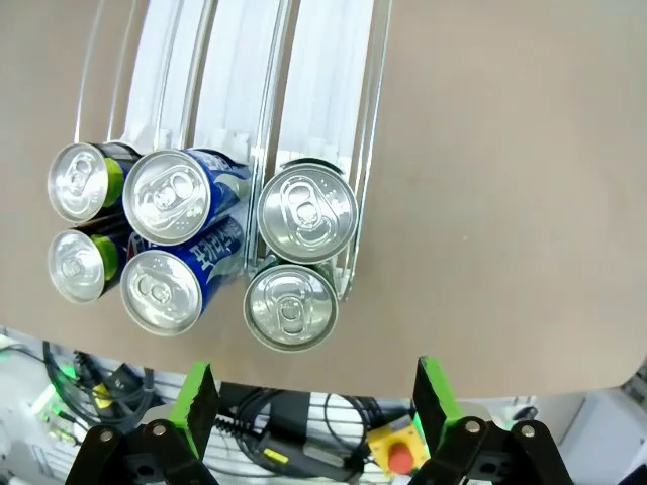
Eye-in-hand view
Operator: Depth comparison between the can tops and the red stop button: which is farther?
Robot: The red stop button.
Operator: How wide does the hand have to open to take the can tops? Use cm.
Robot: 5.1 centimetres.
